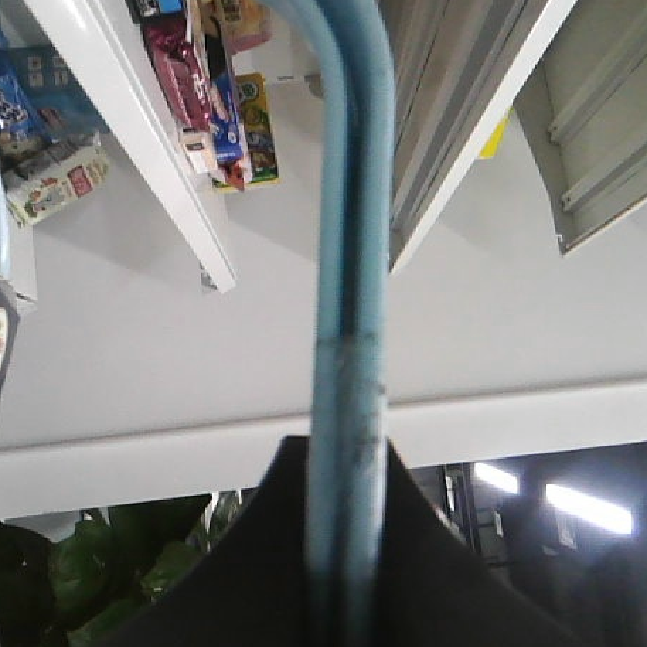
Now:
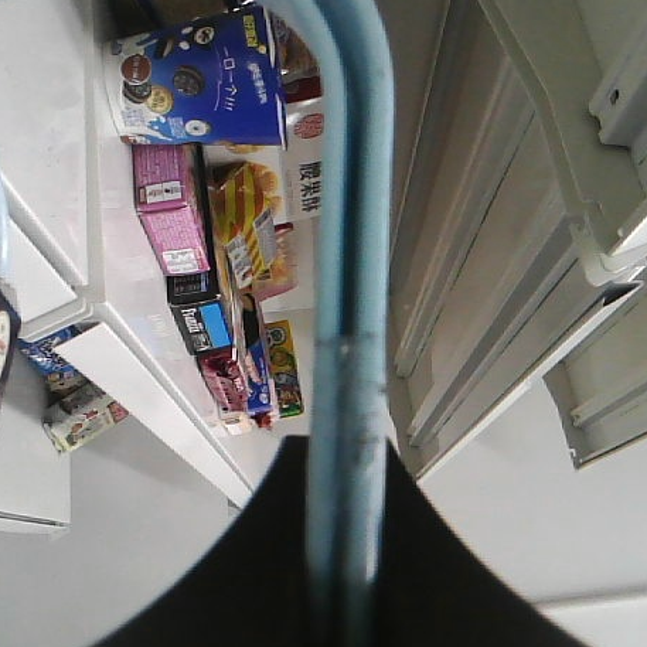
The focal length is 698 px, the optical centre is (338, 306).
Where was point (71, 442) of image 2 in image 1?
[31, 213]
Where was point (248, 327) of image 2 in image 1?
[212, 54]
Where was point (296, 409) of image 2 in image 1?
[271, 174]
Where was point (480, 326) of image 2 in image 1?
[476, 18]
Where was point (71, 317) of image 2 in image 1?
out of view
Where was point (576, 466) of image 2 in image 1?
[563, 251]
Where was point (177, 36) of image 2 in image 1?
out of view
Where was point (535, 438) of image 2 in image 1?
[522, 231]
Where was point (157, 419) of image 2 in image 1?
[94, 74]
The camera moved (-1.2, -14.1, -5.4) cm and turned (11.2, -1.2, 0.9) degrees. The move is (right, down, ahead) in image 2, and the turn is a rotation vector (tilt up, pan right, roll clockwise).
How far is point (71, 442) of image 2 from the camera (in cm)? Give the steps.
Match in image 1: (31, 213)
Lens distortion: small
Without the rotation = (31, 213) rotated by (-11.2, 1.2, -0.9) degrees = (50, 355)
Disparity in y = 355 - 442 = -87 px
Pixels from centre = 355 - 306 = 49 px
Depth = (focal length * move down - pixels from centre * move ahead) / disparity = (698 * (-14.1) - 49 * (-5.4)) / (-87) = (-9841.8 - (-264.6)) / (-87) = -9577.2 / (-87) = 110.1 cm
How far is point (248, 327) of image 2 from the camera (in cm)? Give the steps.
Match in image 1: (212, 54)
Lens distortion: small
Without the rotation = (212, 54) rotated by (-11.2, 1.2, -0.9) degrees = (230, 202)
Disparity in y = 202 - 327 = -125 px
Pixels from centre = 202 - 306 = -104 px
Depth = (focal length * move down - pixels from centre * move ahead) / disparity = (698 * (-14.1) - (-104) * (-5.4)) / (-125) = (-9841.8 - 561.6) / (-125) = -10403.4 / (-125) = 83.2 cm
